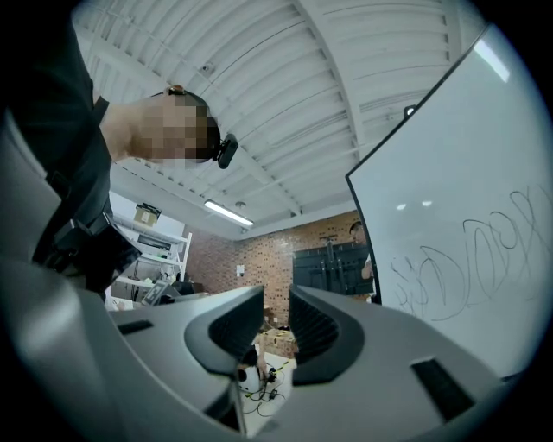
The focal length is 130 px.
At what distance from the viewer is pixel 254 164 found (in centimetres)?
190.8

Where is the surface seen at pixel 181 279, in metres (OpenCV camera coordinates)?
(-1.556, 1.004, 1.811)

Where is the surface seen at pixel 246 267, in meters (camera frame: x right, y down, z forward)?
(-0.752, 1.323, 3.464)

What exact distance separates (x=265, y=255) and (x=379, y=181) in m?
3.098

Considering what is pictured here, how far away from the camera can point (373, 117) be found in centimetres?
118.9

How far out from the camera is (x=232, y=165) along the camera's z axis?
1.984 metres

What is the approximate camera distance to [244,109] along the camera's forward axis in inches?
48.49

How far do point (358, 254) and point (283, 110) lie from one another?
2.002 meters

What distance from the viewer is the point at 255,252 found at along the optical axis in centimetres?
350.4

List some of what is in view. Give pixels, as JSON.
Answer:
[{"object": "whiteboard", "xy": [467, 243]}]

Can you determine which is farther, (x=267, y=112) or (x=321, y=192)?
(x=321, y=192)

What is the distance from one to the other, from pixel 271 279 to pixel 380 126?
3.486 metres

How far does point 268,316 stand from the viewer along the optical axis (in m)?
2.529

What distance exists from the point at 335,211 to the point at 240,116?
2.437 m

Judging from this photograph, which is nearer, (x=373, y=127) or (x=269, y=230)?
(x=373, y=127)

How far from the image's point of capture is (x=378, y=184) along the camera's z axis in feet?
1.426

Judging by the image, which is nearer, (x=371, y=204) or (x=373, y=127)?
(x=371, y=204)

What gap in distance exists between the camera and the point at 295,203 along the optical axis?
2.932m
